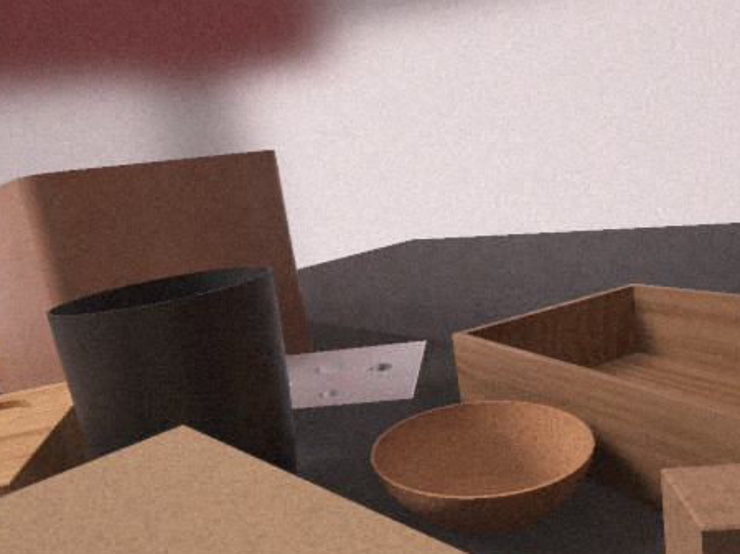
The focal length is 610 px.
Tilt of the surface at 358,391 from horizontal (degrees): 0
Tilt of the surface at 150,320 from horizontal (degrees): 90
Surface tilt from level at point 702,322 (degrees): 90
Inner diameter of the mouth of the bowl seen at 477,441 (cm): 9
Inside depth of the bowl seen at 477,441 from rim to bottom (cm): 3
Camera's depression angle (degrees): 9
